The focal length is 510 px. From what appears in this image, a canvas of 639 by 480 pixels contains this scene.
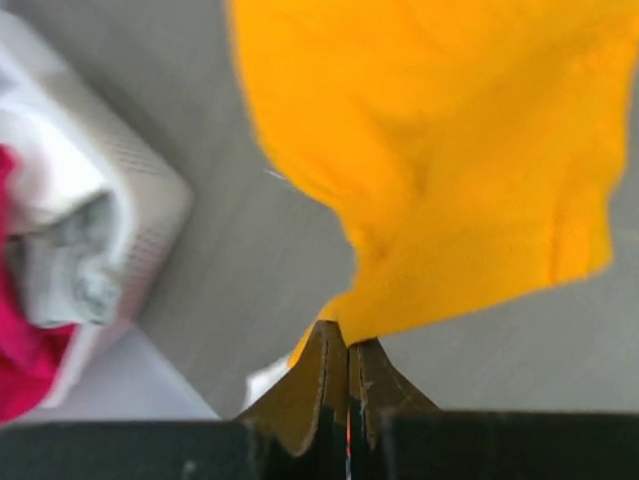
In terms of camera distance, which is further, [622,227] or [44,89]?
[44,89]

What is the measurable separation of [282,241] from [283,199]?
0.035 meters

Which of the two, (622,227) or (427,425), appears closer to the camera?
(427,425)

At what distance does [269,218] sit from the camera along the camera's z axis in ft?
1.385

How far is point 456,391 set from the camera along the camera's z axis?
36.4cm

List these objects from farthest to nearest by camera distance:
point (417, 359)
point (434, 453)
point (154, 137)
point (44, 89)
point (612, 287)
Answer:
point (154, 137)
point (44, 89)
point (417, 359)
point (612, 287)
point (434, 453)

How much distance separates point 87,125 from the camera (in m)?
0.401

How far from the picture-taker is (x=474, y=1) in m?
0.282

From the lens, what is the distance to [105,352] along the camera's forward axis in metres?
0.558

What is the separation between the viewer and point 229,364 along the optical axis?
48.4 centimetres

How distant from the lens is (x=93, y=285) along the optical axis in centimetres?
36.5

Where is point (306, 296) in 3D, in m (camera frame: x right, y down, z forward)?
(-0.010, 0.046, 0.418)

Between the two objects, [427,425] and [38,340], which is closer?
[427,425]

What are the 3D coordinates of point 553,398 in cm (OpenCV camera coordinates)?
(15.9, 10.7, 32.7)

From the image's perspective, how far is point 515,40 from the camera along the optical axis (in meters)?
0.279

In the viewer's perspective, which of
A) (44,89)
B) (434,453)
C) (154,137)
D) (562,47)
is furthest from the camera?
(154,137)

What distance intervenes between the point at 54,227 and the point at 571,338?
403 mm

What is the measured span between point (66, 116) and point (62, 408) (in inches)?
11.43

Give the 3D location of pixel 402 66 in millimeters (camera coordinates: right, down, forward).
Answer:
(49, -103, 303)

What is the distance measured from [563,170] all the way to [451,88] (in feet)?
0.263

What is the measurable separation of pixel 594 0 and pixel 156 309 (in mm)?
449

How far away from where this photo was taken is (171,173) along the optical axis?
445 millimetres

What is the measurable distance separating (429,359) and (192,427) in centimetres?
35.7
